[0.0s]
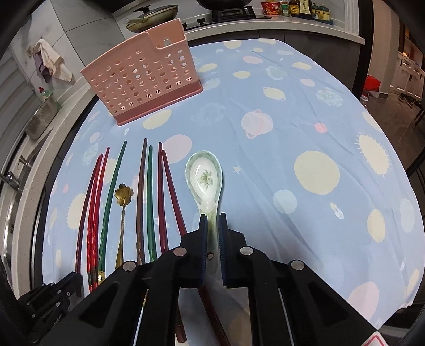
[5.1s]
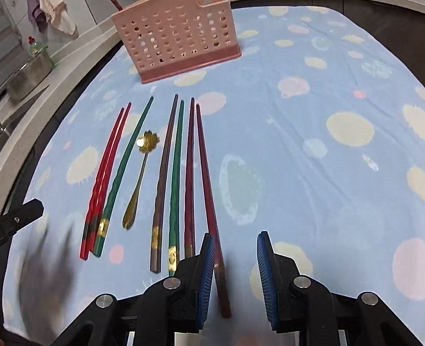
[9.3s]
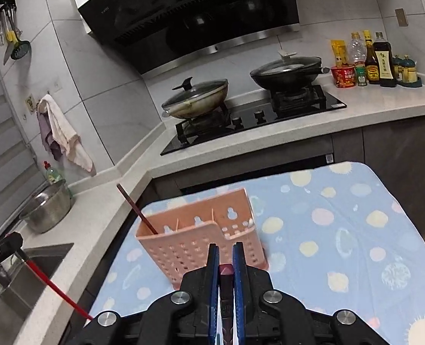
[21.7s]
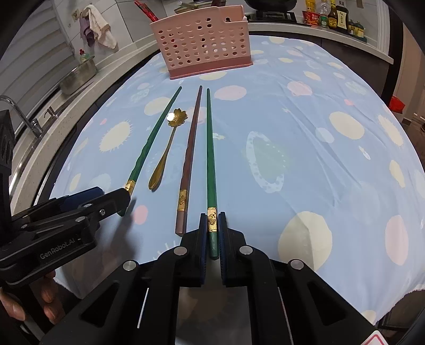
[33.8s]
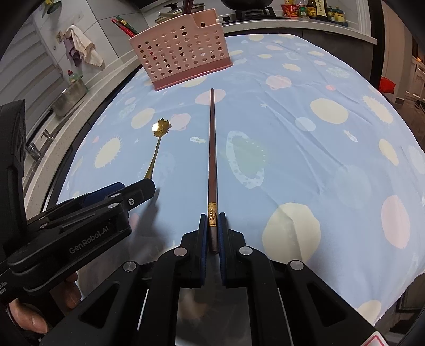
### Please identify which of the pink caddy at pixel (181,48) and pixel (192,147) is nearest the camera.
Pixel (192,147)

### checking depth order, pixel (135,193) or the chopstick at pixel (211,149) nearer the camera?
Pixel (135,193)

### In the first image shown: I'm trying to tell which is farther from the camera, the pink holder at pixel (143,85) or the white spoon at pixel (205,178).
The pink holder

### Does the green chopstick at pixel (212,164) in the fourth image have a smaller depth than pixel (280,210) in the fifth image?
No

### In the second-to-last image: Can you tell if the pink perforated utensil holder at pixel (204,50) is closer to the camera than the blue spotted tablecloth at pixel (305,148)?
No

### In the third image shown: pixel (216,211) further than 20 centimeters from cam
Yes

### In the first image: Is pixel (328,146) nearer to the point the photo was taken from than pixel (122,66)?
Yes

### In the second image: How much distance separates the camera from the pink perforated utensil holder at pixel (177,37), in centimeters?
30.8 centimeters

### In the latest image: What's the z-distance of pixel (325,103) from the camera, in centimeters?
16.3 centimeters

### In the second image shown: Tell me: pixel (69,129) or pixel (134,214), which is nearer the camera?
Pixel (134,214)

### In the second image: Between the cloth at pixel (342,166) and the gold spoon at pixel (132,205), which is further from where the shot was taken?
The gold spoon

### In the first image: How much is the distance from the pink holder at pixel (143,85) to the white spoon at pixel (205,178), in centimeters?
19.7 centimeters

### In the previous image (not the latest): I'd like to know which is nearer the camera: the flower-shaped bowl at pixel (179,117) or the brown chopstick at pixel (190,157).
The brown chopstick

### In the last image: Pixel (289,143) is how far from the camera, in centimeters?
14.7 centimeters

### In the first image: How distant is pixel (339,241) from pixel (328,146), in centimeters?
11.0 centimeters

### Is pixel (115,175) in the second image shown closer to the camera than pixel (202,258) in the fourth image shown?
No

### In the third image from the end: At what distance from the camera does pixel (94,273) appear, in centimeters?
51.5 centimeters

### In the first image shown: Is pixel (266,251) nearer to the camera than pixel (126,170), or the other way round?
Pixel (266,251)

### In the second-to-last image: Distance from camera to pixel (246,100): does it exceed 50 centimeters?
No

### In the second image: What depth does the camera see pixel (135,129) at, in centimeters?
28.5 centimeters

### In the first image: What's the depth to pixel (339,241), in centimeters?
10.9 centimeters

